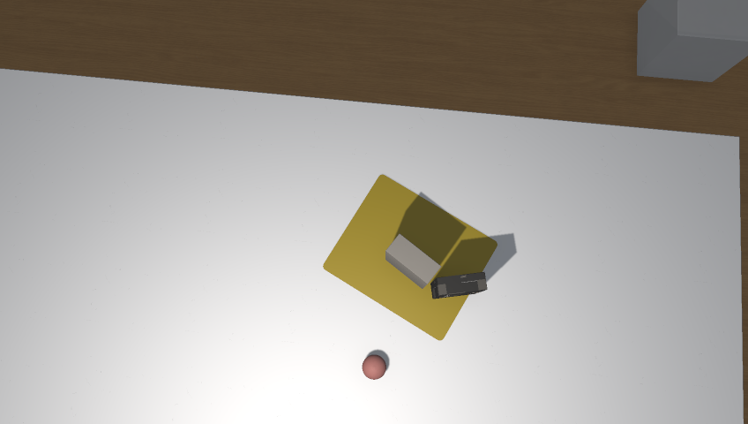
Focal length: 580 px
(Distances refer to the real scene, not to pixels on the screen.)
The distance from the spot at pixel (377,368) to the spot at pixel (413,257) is 25 centimeters.
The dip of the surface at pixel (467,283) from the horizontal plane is 0°.
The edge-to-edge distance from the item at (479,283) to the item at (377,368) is 16 centimeters.
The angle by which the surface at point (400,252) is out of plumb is 90°.
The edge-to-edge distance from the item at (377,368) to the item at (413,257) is 16 centimeters.
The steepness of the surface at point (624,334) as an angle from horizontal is 0°.
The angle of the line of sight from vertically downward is 11°.
